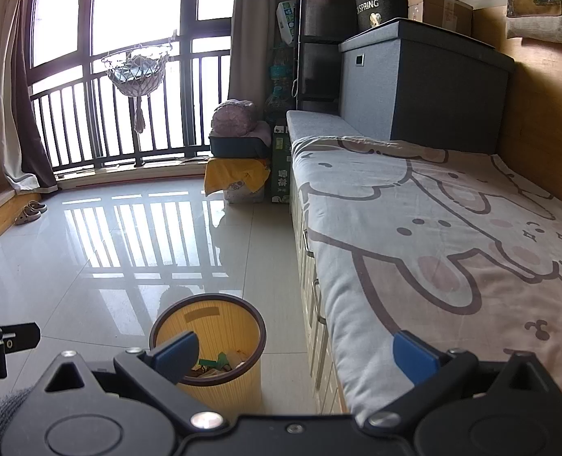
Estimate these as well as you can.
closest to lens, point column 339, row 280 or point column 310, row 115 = Point column 339, row 280.
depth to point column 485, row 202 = 47.6 centimetres.
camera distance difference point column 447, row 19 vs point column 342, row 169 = 15.3 centimetres.
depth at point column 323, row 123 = 108.2 centimetres.
